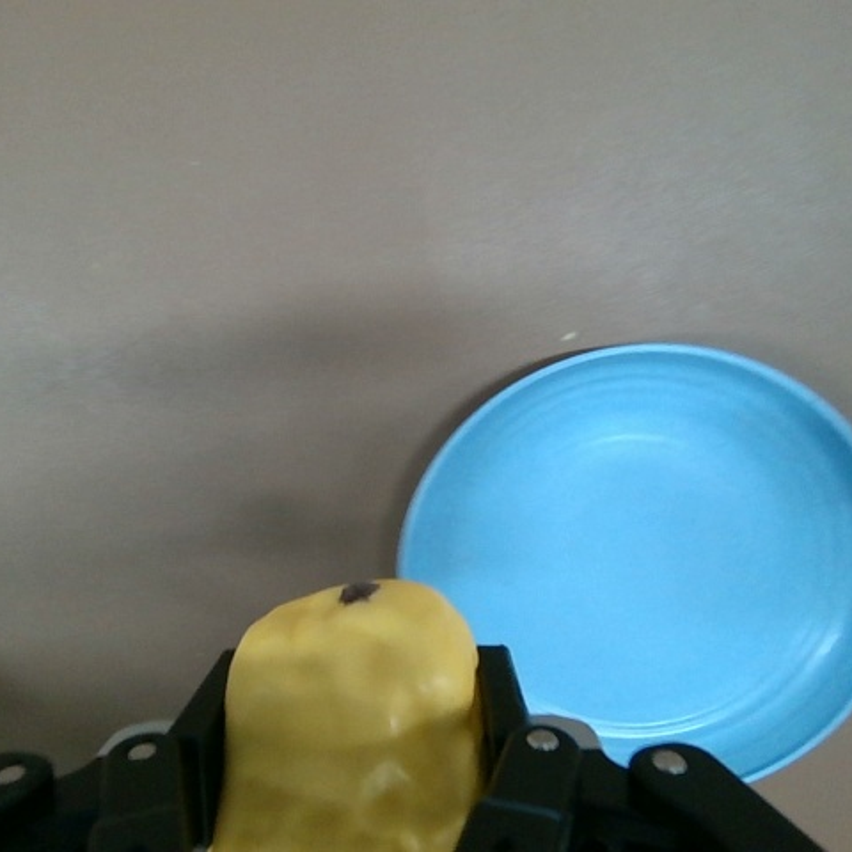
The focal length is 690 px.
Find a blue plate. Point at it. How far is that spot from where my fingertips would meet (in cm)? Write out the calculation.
Where the fingertips would meet: at (363, 678), depth: about 16.4 cm
Blue plate: at (655, 519), depth: about 28.9 cm
Forward = object depth - fingertip depth = 28.9 - 16.4 = 12.5 cm
Right of the fingertips: about 11.5 cm
Down from the fingertips: about -2.2 cm
Straight-line distance = sqrt(forward^2 + right^2 + down^2) = sqrt(12.5^2 + 11.5^2 + (-2.2)^2) = 17.1 cm
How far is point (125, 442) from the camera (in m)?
0.318
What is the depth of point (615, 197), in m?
0.272
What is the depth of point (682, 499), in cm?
28.6
